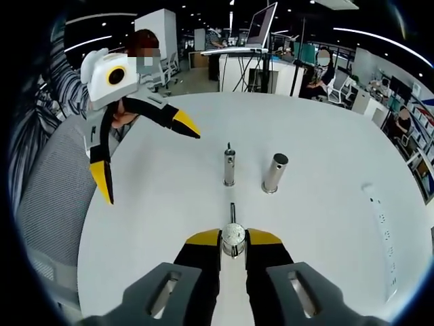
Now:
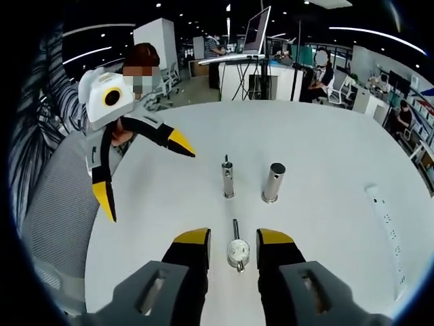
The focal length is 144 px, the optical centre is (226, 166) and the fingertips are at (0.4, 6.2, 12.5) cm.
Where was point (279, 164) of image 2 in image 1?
[282, 155]
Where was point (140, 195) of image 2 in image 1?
[138, 179]
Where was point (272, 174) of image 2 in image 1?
[275, 165]
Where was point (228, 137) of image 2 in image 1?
[230, 126]
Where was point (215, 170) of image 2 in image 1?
[216, 158]
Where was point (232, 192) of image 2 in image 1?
[233, 180]
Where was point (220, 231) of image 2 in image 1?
[218, 218]
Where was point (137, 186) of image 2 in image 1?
[136, 170]
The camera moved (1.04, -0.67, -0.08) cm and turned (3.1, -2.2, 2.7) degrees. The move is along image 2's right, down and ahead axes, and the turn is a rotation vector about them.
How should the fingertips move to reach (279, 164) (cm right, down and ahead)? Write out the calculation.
Match in image 1: (282, 155)
Lens distortion: small
Corrected for the turn = (282, 155) rotated by (-3.1, 2.2, -2.7) degrees = (288, 160)
Shift in x = 288 - 279 = 9 px, too small to triangulate
Depth ≈ 17.0 cm
Right of the camera ≈ 6.7 cm
Down from the camera ≈ -0.2 cm
Offset = (right, down, depth) - fingertips = (6.7, -0.2, 17.0) - (0.4, 6.2, 12.5) = (6.3, -6.4, 4.5) cm
Between the fingers? no
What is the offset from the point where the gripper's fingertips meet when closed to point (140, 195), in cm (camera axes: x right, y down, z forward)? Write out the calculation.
Match in image 1: (138, 179)
Lens distortion: too large to triangulate
Depth ≈ 22.4 cm
Right of the camera ≈ -15.7 cm
Down from the camera ≈ 5.4 cm
Offset = (right, down, depth) - fingertips = (-15.7, 5.4, 22.4) - (0.4, 6.2, 12.5) = (-16.1, -0.8, 9.9) cm
Between the fingers? no
